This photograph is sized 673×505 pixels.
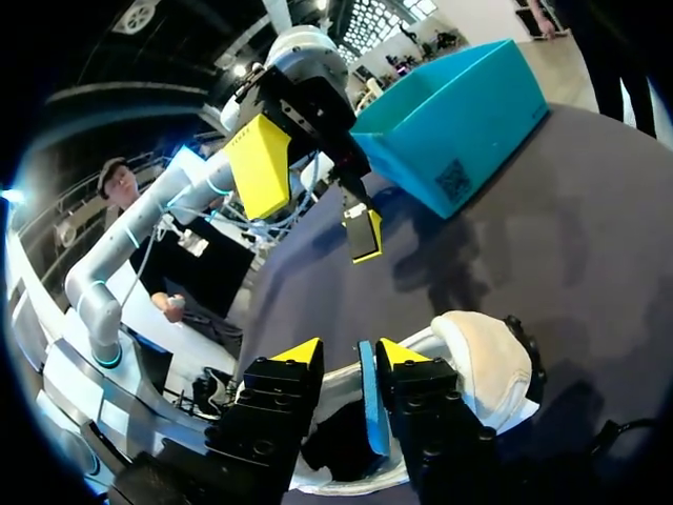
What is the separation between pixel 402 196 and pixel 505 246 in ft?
0.786

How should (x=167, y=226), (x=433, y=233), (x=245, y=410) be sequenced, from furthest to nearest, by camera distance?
(x=167, y=226) → (x=433, y=233) → (x=245, y=410)

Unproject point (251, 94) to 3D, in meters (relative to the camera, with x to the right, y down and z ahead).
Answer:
(-0.052, -0.085, 0.083)

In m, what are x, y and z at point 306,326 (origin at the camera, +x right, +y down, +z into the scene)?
(-0.083, 0.126, 0.392)

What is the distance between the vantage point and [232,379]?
177.4 centimetres

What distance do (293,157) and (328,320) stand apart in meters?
0.259

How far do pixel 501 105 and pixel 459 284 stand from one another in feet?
0.815

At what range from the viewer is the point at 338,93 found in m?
0.133

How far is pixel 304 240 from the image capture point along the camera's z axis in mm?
679

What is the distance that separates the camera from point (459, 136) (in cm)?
21.2

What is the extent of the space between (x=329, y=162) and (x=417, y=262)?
160.2 centimetres

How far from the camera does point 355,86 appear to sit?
5.928m

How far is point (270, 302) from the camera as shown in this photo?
0.610 meters

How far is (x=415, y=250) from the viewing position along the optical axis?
29.5cm

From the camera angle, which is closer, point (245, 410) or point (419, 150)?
point (245, 410)

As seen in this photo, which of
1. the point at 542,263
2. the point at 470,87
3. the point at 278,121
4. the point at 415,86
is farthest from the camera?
the point at 415,86

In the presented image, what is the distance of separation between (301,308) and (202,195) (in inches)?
14.07

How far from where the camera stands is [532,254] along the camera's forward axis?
16.3 centimetres

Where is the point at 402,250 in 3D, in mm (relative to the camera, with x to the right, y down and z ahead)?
(74, -11, 317)

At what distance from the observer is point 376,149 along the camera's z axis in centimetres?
28.4

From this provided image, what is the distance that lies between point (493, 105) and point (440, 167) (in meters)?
0.128

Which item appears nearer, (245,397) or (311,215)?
(245,397)

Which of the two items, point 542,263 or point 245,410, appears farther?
point 542,263
